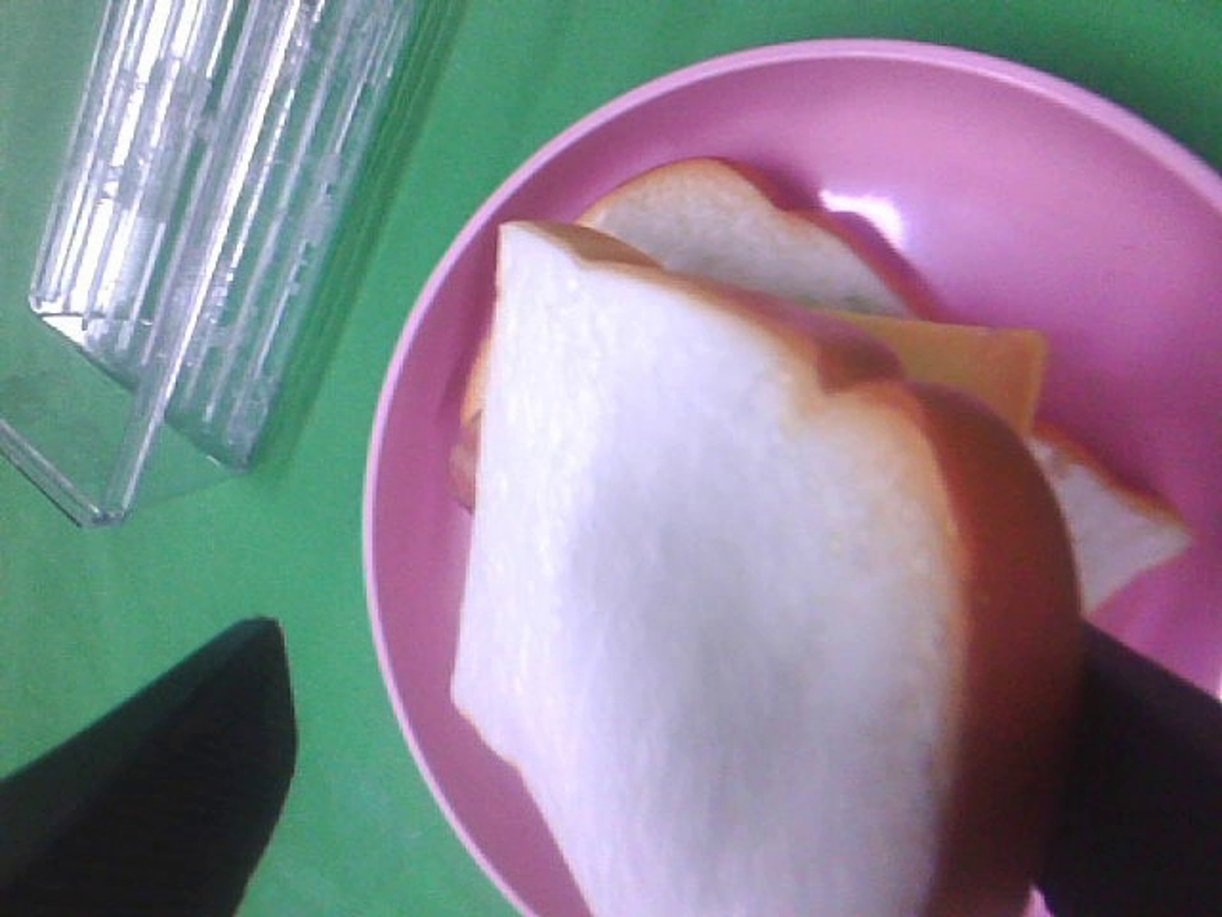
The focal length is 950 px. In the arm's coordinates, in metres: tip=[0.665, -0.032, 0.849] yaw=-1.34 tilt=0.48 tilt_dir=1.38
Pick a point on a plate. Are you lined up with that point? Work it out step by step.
Plate: pixel (1045, 211)
Where the gripper would land: (810, 483)
Error right in the image: about 0.044 m
Error up in the image: about 0.061 m
Image right, in the arm's axes = (cos(yaw), sin(yaw)) = (cos(-1.34), sin(-1.34)) = (0.229, -0.973)
Image up, in the arm's axes = (-sin(yaw), cos(yaw)) = (0.973, 0.229)
Move = error right * image right + error up * image up = 0.044 * (0.229, -0.973) + 0.061 * (0.973, 0.229) = (0.069, -0.029) m
Target = tip + move = (0.665, -0.032) + (0.069, -0.029) = (0.734, -0.061) m
Distance to move = sqrt(0.069^2 + (-0.029)^2) = 0.075 m
Lined up (within 0.02 m)? 0.075 >= 0.02, so no
